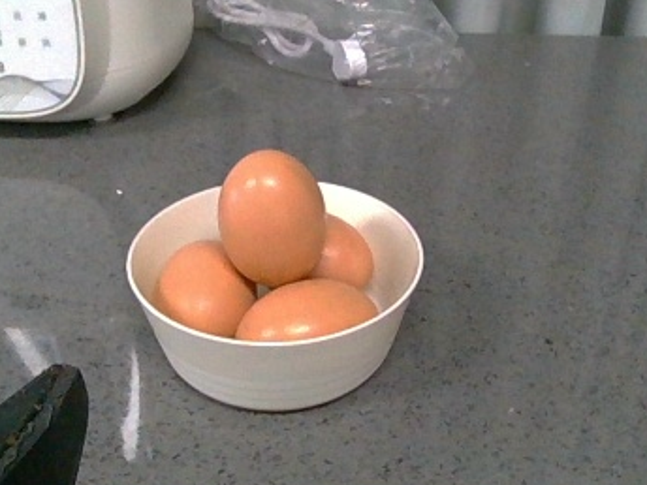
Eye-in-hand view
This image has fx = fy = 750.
Distance of the spot at column 482, row 265 from the lens? Reply in plain English. Answer: Depth: 38.3 cm.
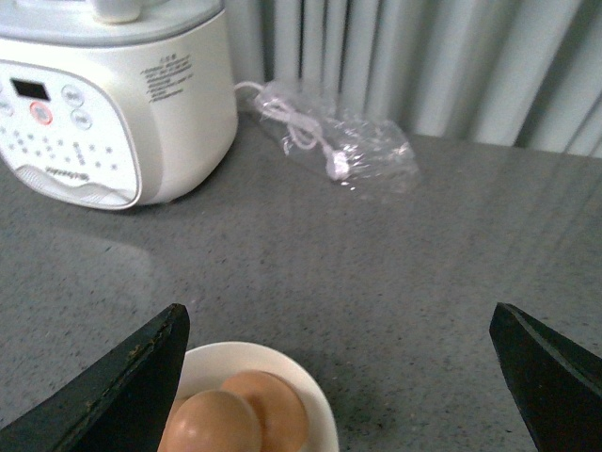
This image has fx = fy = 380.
Distance of the spot at column 464, row 400 from the lens? Reply in plain English. Answer: Depth: 25.8 cm.
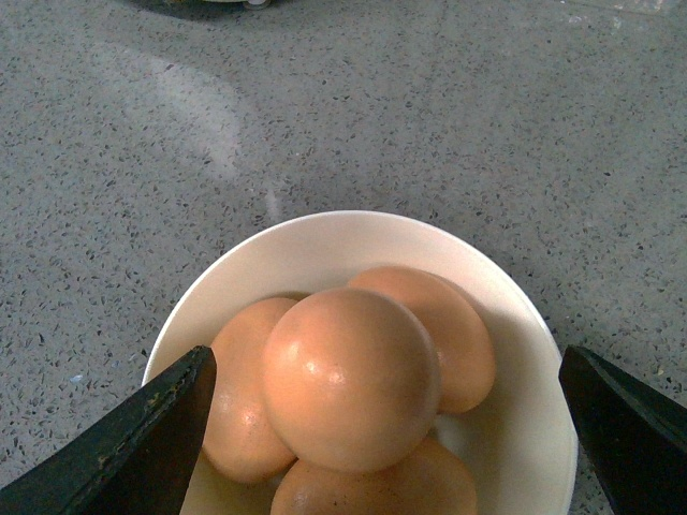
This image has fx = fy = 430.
Distance of the spot at column 552, row 340 from the lens? Reply in plain English. Answer: Depth: 12.2 cm.
